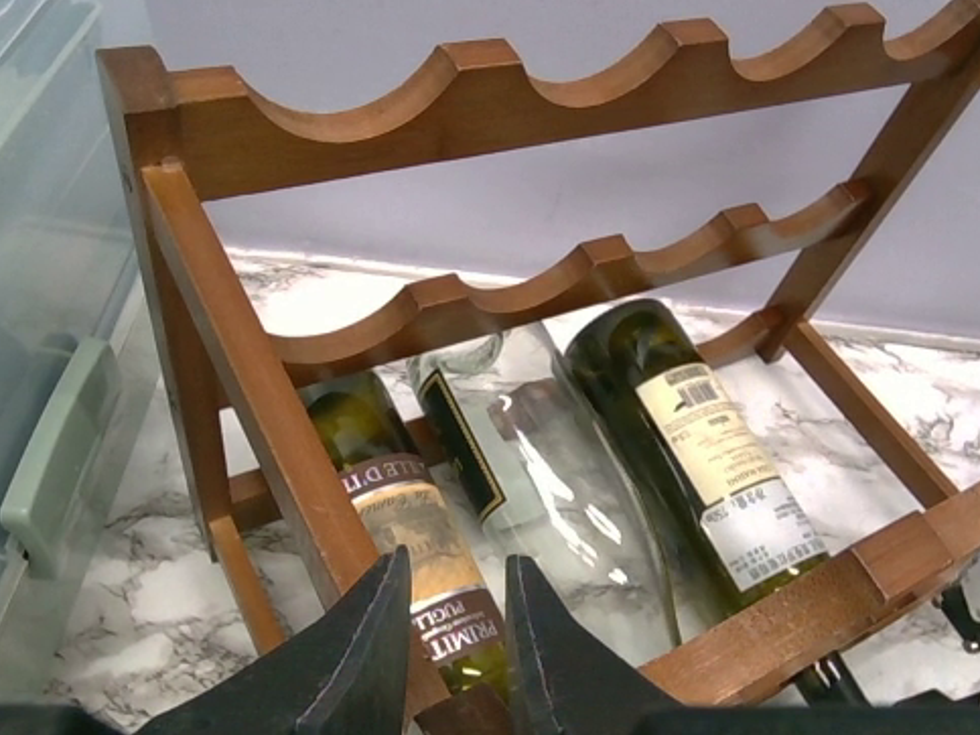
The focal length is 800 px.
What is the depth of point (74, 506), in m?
0.317
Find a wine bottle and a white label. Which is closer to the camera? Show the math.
Wine bottle: pixel (394, 494), depth ≈ 36.8 cm
White label: pixel (759, 528), depth ≈ 41.4 cm
Compare the depths: 36.8 < 41.4
Closer: wine bottle
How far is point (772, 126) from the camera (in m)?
0.506
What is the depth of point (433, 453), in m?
0.457
